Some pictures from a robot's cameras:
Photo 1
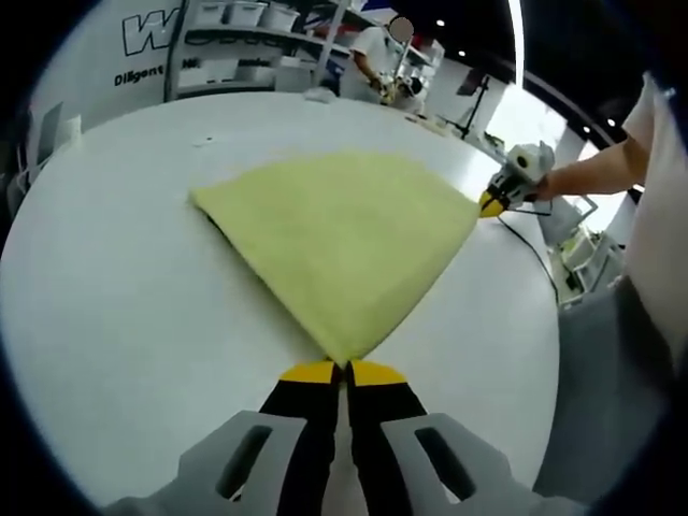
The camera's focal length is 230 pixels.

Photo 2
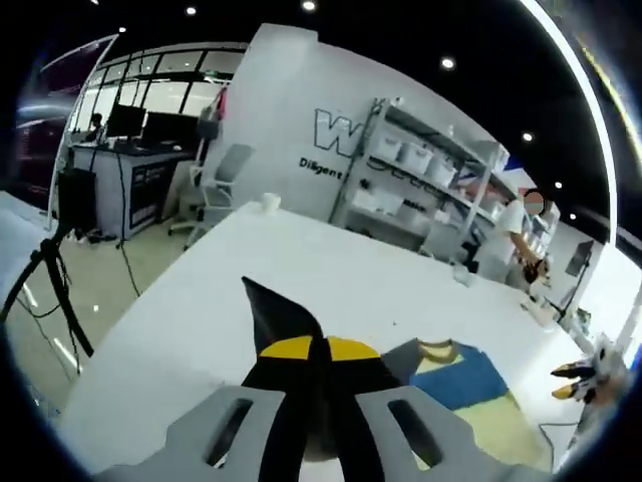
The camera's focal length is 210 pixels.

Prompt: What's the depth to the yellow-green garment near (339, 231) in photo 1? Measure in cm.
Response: About 19.6 cm.

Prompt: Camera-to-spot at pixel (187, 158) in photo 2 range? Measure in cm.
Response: About 171.1 cm.

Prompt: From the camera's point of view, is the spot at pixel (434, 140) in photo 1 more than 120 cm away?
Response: No.

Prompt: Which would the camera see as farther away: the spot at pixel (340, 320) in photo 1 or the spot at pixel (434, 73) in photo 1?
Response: The spot at pixel (434, 73) in photo 1 is farther.

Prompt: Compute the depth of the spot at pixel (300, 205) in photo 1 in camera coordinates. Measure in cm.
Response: Around 20.7 cm.

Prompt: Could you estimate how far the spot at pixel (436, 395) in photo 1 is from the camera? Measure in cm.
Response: 12.4 cm from the camera.

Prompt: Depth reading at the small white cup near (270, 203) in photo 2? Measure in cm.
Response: About 75.0 cm.

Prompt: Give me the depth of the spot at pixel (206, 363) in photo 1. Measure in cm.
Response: Estimated at 9.9 cm.

